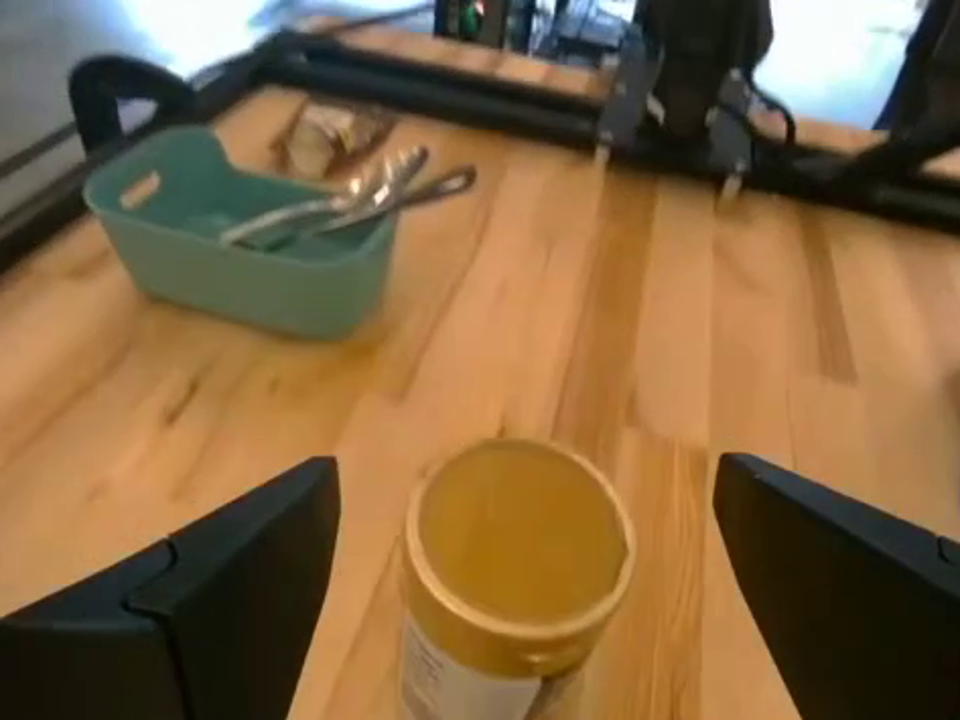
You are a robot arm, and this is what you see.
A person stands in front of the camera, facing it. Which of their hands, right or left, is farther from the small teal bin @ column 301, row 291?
Left
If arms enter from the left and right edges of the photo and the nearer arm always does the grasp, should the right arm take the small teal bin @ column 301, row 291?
No
